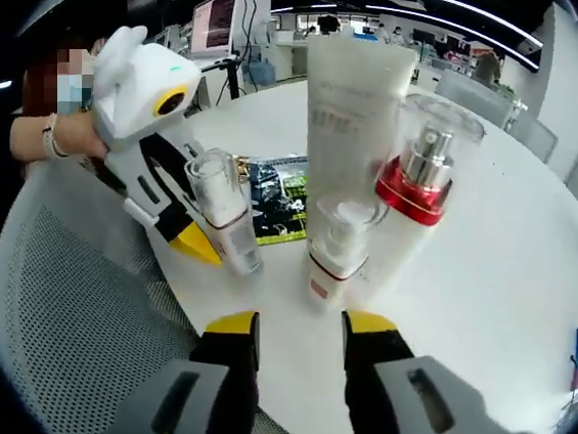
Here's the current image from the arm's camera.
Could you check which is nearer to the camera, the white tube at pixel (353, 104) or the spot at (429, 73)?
white tube at pixel (353, 104)

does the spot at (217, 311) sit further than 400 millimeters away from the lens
nope

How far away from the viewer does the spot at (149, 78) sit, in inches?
3.4

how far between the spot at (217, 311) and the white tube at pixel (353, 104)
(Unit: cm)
18.9

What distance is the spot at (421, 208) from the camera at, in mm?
83

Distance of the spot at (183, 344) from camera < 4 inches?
nope

